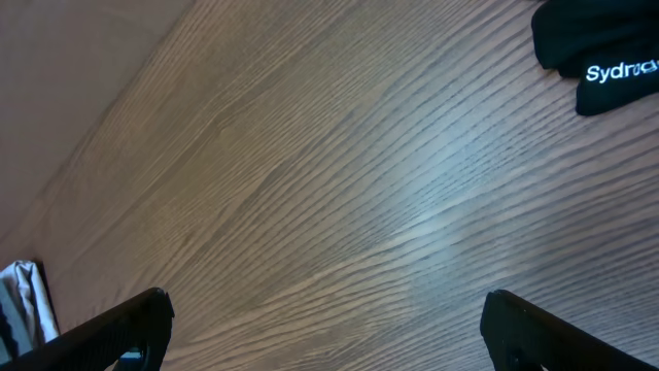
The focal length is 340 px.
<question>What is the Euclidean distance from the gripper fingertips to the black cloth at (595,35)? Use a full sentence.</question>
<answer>The gap from the gripper tips to the black cloth at (595,35) is around 9.4 in.</answer>
